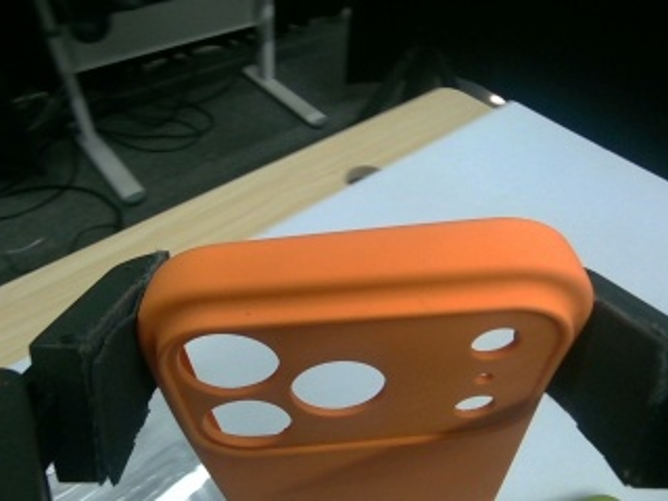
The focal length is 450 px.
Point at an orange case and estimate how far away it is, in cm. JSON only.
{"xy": [383, 297], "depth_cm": 6.8}
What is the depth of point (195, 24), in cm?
159.5
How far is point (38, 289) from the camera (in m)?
0.390
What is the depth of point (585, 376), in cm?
7.8
